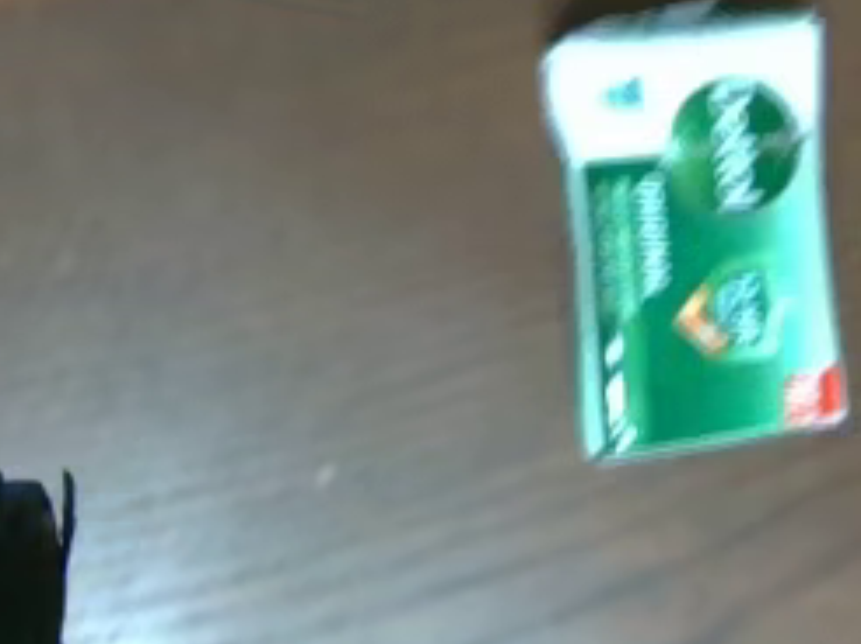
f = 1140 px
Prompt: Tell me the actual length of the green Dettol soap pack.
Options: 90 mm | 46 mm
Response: 90 mm

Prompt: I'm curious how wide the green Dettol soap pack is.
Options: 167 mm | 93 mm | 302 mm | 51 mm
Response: 51 mm

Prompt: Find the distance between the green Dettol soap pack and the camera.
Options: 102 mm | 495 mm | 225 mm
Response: 225 mm

